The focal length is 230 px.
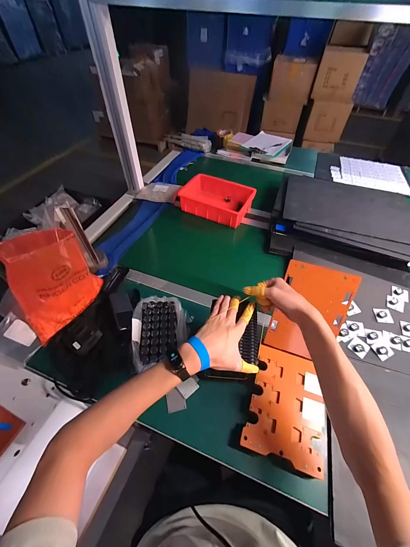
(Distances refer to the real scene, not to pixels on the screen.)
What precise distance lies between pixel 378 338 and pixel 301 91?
7.381ft

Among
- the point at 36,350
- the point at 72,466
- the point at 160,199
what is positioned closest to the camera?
the point at 72,466

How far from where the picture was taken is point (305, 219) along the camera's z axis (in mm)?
856

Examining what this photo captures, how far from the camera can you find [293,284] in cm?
55.4

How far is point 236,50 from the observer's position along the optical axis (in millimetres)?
2106

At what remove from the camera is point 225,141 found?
1324mm

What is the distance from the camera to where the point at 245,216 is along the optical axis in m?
1.019

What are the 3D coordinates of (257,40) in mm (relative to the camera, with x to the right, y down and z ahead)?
(461, -2050, 1995)

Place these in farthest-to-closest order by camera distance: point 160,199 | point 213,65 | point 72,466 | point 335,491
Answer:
point 213,65 > point 160,199 > point 335,491 > point 72,466

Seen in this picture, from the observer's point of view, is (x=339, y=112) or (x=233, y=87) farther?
(x=233, y=87)

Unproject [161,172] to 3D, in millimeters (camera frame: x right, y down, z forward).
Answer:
(-229, -538, 1208)

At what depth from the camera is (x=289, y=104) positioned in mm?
2089

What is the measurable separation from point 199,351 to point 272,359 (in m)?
0.282

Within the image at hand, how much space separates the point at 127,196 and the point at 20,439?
2.985 feet

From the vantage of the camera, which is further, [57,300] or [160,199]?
[160,199]

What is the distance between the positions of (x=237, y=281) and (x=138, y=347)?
63.5cm

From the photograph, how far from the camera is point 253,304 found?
49.5 cm

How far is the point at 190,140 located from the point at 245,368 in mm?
1312

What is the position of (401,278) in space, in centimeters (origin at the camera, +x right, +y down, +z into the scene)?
(65.3, 1.7, 75.5)

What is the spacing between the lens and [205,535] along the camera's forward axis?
379mm

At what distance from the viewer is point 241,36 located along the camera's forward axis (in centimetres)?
200.1

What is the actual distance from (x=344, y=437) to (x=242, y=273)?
784 millimetres

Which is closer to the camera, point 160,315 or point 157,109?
point 160,315
